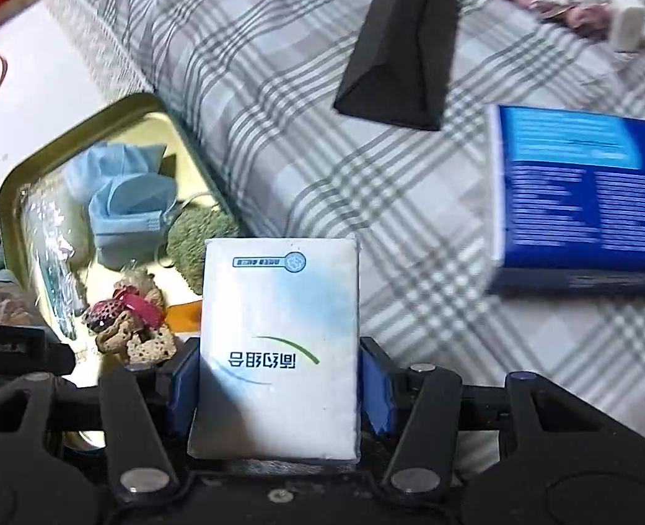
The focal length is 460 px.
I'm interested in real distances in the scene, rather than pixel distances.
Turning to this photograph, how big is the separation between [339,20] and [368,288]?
0.234 metres

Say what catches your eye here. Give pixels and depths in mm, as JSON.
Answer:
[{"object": "blue box", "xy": [606, 198], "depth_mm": 203}]

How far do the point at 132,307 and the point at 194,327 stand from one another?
52 mm

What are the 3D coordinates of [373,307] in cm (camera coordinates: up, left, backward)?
(-2.6, -3.0, -26.9)

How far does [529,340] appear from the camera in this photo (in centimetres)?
25.0

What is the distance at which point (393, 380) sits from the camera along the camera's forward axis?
0.340 feet

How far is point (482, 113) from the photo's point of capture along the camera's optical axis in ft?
0.977

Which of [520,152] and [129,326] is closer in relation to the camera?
[520,152]

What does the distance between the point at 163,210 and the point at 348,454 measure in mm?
288

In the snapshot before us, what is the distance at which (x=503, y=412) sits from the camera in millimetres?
85

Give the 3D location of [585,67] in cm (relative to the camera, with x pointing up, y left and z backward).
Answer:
(14.9, -21.4, -30.2)

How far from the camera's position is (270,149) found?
32.3 cm

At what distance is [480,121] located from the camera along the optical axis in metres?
0.295

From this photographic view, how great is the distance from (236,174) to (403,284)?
0.163 metres

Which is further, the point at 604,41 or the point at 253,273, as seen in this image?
the point at 604,41

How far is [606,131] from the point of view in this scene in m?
0.213

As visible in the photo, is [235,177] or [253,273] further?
[235,177]

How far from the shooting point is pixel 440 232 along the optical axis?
278mm
